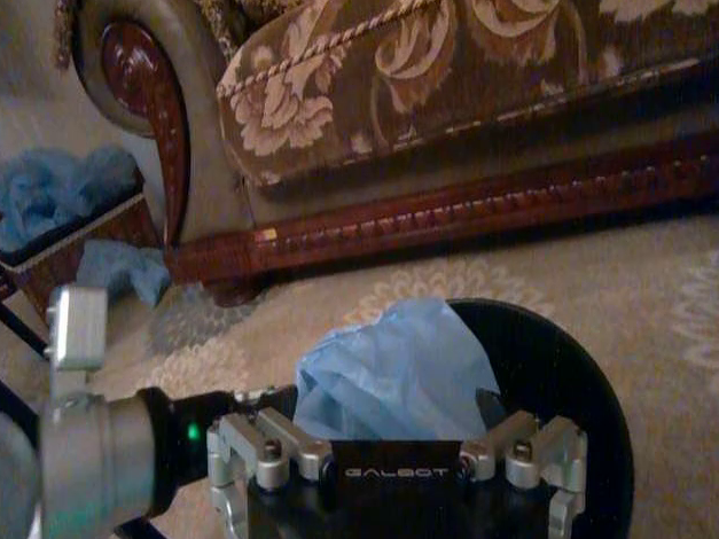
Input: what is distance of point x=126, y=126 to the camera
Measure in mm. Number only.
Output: 835
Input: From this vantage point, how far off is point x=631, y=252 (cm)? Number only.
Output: 73.4
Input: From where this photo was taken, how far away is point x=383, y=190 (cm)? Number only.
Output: 79.5
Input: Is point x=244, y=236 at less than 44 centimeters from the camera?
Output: no
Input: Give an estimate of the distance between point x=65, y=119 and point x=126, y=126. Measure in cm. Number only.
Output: 144.4
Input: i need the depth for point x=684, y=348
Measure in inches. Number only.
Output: 22.0
